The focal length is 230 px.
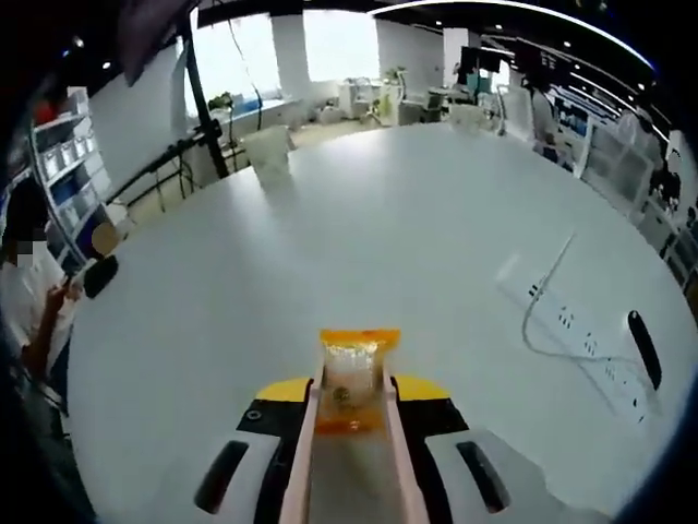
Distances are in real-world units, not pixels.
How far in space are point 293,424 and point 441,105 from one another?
3.673m

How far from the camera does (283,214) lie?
10.33 inches

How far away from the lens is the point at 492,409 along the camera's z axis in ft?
0.356

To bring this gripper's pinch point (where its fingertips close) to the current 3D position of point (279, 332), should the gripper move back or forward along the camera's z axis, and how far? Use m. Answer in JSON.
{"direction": "forward", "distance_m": 0.033}

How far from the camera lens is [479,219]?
0.766ft

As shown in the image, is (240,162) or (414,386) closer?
(414,386)

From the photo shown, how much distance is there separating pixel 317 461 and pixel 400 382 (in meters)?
0.072

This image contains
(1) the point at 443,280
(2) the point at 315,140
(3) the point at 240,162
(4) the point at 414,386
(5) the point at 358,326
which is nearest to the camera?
(4) the point at 414,386

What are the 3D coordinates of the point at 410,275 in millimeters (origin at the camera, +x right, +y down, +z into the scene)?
(48, 4, 188)

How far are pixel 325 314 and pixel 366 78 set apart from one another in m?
4.515

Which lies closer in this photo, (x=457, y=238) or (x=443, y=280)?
(x=443, y=280)

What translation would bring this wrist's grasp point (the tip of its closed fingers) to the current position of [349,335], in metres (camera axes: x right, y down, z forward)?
(-0.013, -0.014, 0.017)

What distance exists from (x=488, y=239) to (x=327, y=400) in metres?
0.211

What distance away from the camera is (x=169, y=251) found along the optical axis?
0.241m

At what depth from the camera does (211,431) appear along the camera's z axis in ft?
0.352

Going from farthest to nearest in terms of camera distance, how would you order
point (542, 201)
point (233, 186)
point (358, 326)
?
point (233, 186)
point (542, 201)
point (358, 326)

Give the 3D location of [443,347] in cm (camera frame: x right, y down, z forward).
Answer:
(6.2, 5.2, 14.3)

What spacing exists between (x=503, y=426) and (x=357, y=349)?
112 mm

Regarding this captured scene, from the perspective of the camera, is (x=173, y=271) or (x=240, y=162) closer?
(x=173, y=271)

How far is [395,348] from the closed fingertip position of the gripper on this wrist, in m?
0.026

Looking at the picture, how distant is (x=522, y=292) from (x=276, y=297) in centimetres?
21.3

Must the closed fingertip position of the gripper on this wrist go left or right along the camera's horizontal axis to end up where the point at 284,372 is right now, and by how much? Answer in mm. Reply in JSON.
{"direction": "left", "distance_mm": 57}

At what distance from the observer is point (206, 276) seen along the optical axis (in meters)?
0.204

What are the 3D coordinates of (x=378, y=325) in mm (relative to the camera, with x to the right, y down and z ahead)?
(19, 39, 159)

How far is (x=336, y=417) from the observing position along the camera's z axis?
0.107m

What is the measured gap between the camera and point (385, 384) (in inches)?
3.85

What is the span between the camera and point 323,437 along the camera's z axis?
109 mm
